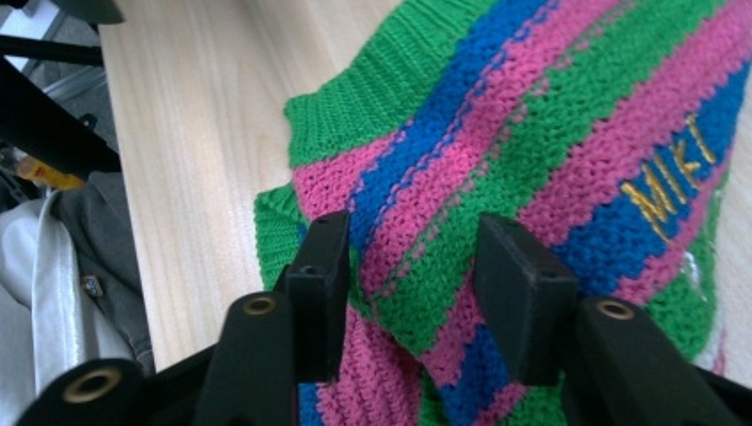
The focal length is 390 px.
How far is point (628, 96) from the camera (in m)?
0.103
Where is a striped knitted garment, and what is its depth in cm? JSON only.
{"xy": [541, 110], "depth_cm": 10.3}
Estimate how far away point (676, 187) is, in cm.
9.4
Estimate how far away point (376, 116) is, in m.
0.123
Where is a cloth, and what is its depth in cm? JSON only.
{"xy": [59, 332], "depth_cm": 22.9}
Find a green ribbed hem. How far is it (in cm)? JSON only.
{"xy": [359, 107], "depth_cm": 12.9}
